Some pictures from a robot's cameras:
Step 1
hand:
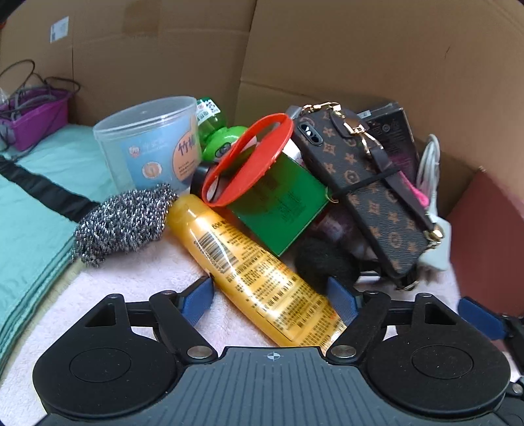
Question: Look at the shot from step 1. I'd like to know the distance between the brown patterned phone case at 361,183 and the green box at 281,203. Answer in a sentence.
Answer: It's about 0.057 meters.

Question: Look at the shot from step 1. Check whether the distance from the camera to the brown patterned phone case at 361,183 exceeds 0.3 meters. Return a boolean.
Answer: false

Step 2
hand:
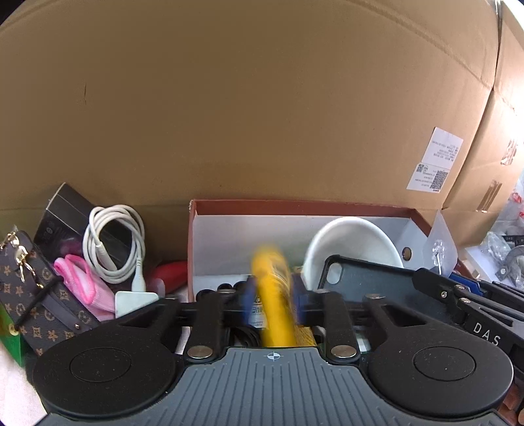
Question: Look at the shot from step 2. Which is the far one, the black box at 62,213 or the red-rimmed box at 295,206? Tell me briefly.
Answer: the red-rimmed box

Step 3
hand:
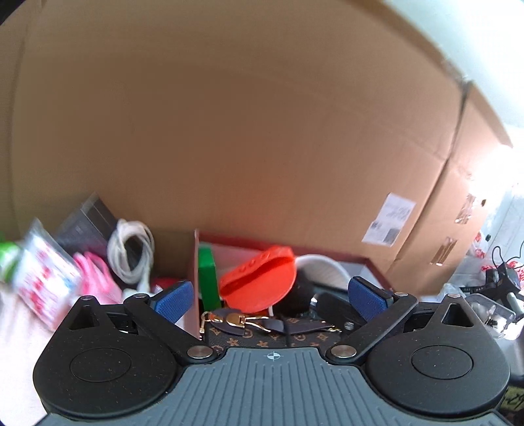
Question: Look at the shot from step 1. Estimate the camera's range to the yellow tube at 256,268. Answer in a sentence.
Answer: It's roughly 0.152 meters from the lens.

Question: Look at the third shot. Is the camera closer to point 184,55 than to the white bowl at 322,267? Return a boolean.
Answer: true

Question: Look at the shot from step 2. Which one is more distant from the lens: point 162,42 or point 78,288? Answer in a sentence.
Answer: Point 78,288 is further.

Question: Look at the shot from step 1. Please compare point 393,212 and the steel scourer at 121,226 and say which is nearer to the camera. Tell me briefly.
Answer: Going with the steel scourer at 121,226.

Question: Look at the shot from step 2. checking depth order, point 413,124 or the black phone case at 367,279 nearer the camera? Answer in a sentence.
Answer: That's the black phone case at 367,279.

